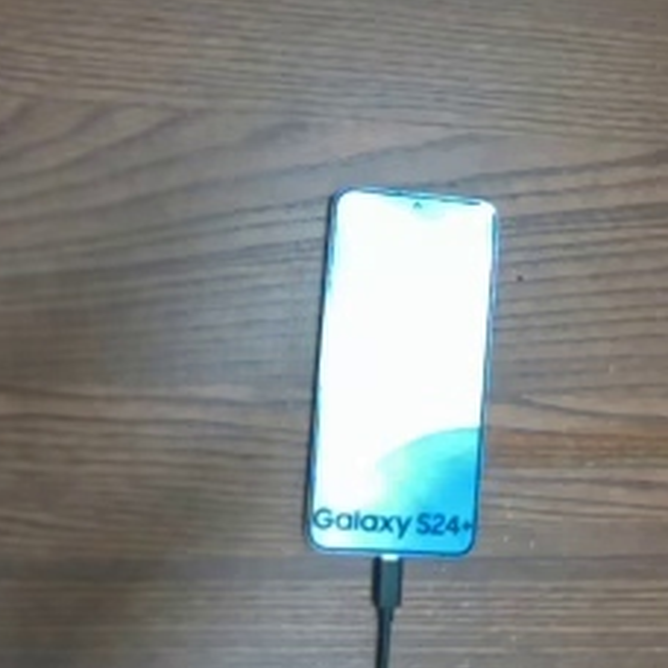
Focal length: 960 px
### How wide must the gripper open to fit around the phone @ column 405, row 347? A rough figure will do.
Roughly 8 cm.

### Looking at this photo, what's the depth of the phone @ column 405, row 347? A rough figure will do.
It's about 42 cm away.

